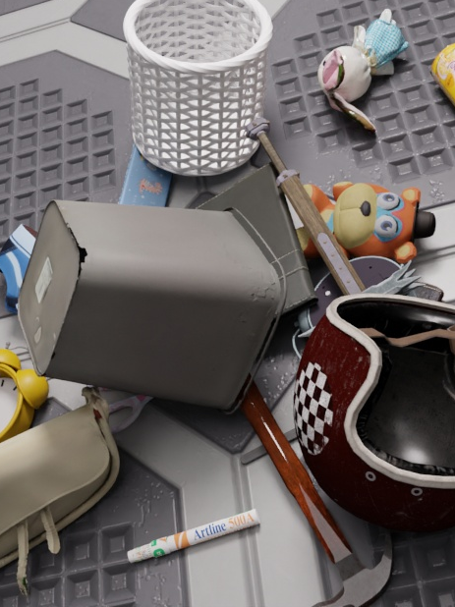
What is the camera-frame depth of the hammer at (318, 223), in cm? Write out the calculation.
Edge pixels: (254, 122), (428, 295)
Physical span across the view ≈ 29.0 cm
Span in the image = sqrt((428 - 254)^2 + (295 - 122)^2) = 245 px
Focal length ≈ 900 px
Depth = focal length * physical span / span in the image = 900 * 29.0 / 245 = 106.5 cm
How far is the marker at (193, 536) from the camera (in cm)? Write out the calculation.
Edge pixels: (127, 557), (259, 516)
Physical span across the view ≈ 14.8 cm
Span in the image = sqrt((259 - 127)^2 + (557 - 516)^2) = 138 px
Depth = focal length * physical span / span in the image = 900 * 14.8 / 138 = 96.5 cm
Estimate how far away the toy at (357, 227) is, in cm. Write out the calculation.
Edge pixels: (300, 228), (431, 235)
Physical span across the view ≈ 16.1 cm
Span in the image = sqrt((431 - 300)^2 + (235 - 228)^2) = 131 px
Depth = focal length * physical span / span in the image = 900 * 16.1 / 131 = 110.6 cm
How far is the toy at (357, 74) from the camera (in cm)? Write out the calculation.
Edge pixels: (390, 8), (348, 115)
Physical span across the view ≈ 16.1 cm
Span in the image = sqrt((390 - 348)^2 + (115 - 8)^2) = 115 px
Depth = focal length * physical span / span in the image = 900 * 16.1 / 115 = 126.0 cm
